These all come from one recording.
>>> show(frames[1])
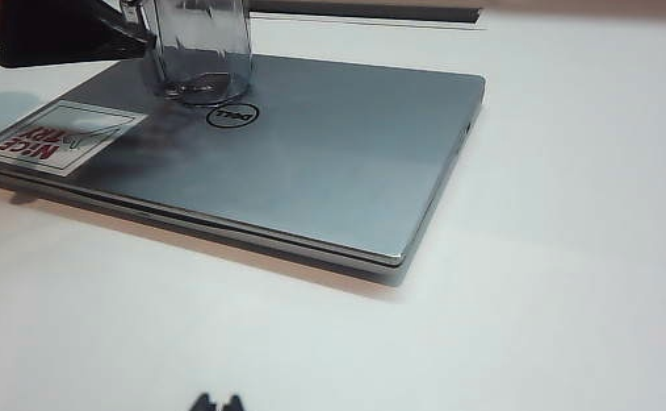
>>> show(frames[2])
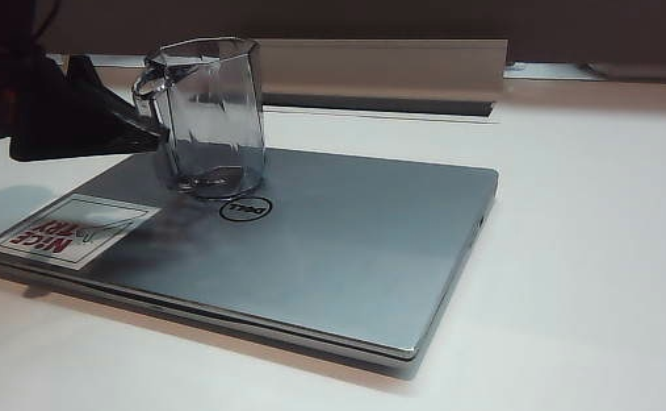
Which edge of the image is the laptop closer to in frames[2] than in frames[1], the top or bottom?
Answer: Bottom.
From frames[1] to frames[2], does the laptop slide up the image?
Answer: No.
